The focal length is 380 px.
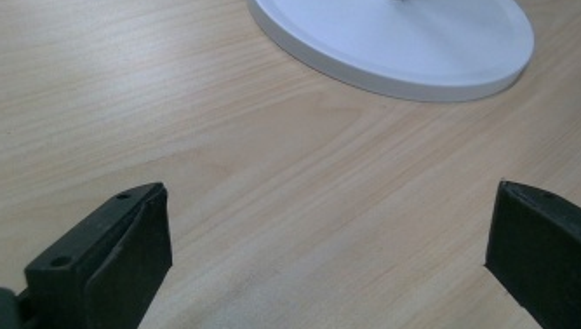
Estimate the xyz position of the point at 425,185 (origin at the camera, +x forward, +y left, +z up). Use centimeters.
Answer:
(18.2, -6.5, -1.0)

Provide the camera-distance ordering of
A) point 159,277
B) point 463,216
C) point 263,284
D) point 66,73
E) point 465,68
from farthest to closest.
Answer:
point 465,68
point 66,73
point 463,216
point 263,284
point 159,277

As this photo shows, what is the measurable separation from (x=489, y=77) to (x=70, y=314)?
241 mm

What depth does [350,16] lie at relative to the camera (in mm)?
245

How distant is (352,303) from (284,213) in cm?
4.6

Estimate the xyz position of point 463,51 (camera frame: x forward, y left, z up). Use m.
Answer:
(0.241, -0.110, 0.072)

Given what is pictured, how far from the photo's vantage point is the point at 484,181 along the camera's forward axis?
0.19m

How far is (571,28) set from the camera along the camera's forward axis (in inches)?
12.19

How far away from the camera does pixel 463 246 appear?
0.534 ft

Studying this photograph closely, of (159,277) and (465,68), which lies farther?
(465,68)

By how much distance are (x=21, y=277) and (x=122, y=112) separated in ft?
0.28

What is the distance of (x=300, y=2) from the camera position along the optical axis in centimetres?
24.6

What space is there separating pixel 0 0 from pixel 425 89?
0.825 ft

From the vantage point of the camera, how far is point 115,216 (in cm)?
7.7

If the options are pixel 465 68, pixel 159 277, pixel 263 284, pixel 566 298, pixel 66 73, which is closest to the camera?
pixel 566 298

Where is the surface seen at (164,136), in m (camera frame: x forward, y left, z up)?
(0.177, 0.059, 0.013)

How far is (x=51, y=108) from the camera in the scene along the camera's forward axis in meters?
0.18

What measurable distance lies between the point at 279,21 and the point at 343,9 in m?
0.05

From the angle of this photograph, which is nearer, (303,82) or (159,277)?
(159,277)

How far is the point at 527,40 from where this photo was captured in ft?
0.86

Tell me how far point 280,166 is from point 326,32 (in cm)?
10.0

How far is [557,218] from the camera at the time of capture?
0.237 feet

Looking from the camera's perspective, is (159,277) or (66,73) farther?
(66,73)
